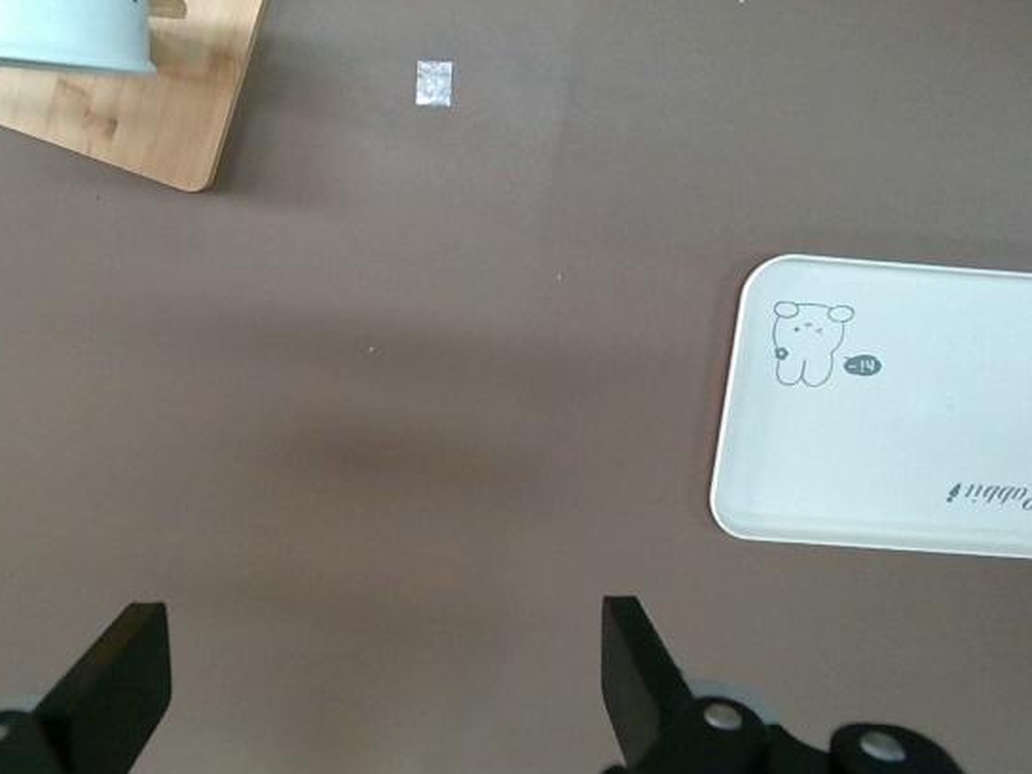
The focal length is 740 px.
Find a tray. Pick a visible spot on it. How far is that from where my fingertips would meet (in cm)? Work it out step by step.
Where the fingertips would meet: pixel (390, 616), depth ≈ 16.4 cm
Tray: pixel (879, 420), depth ≈ 55.3 cm
Forward = object depth − fingertip depth = 55.3 − 16.4 = 38.9 cm
Right of the fingertips ≈ 34.6 cm
Down from the fingertips ≈ 0.0 cm
Distance = √(forward² + right² + down²) = √(38.9² + 34.6² + 0.0²) = 52.1 cm
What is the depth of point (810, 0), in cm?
49.9
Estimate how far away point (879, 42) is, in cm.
50.4
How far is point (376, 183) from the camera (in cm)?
52.2
